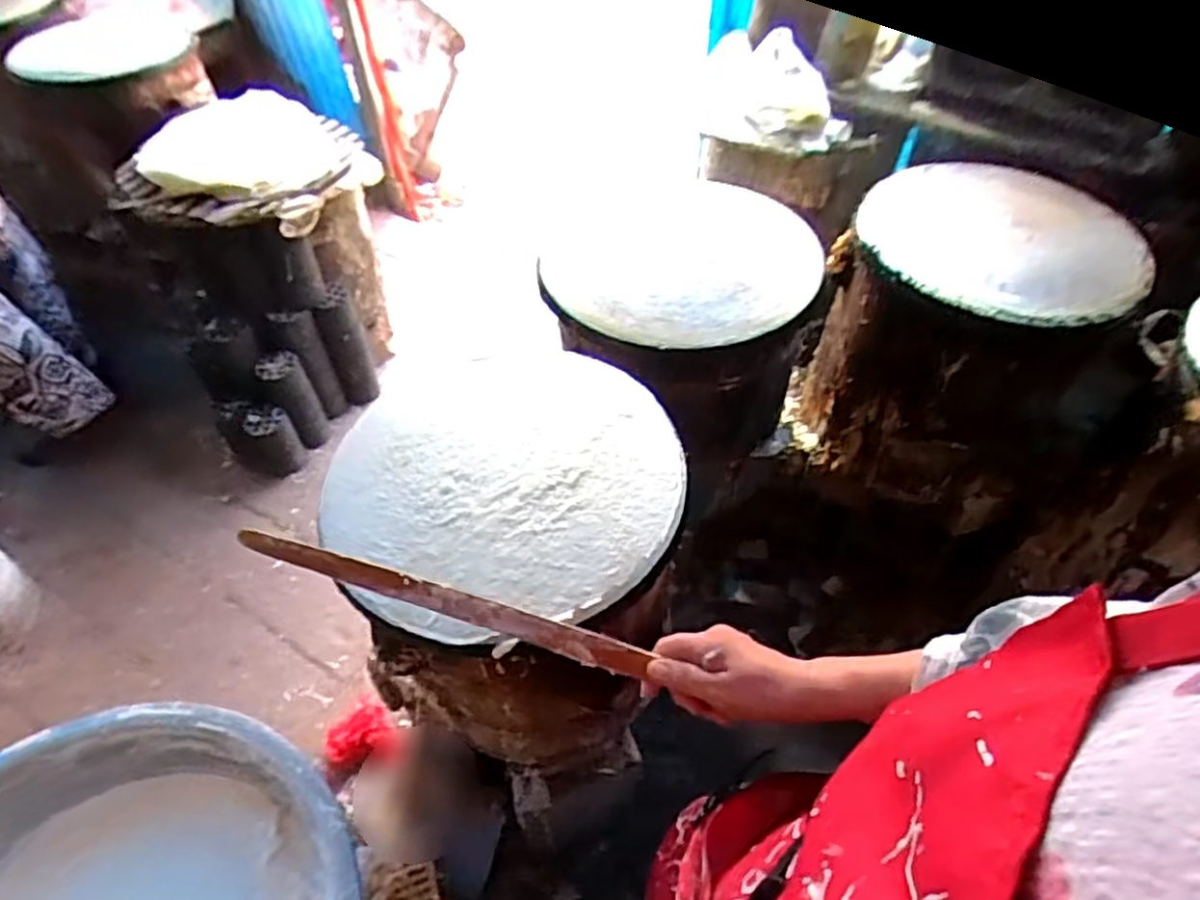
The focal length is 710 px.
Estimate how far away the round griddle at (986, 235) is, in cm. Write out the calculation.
Edges: (858, 206), (1153, 281)
Real size ≈ 44.8 cm
Size in pixels = sqrt((1153 - 858)^2 + (281 - 206)^2) = 304 px
Distance from the camera = focal length * real size / size in pixels = 710 * 44.8 / 304 = 104.6 cm
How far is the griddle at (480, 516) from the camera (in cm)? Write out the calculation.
Edges: (319, 497), (686, 497)
Real size ≈ 38.1 cm
Size in pixels = 686 - 319 = 367 px
Distance from the camera = focal length * real size / size in pixels = 710 * 38.1 / 367 = 73.7 cm
